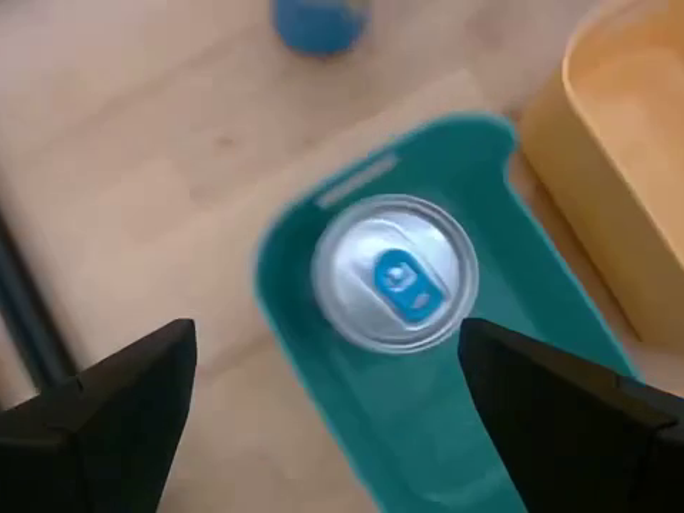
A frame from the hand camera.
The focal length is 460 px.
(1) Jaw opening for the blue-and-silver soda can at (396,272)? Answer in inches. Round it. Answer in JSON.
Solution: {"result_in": 2}
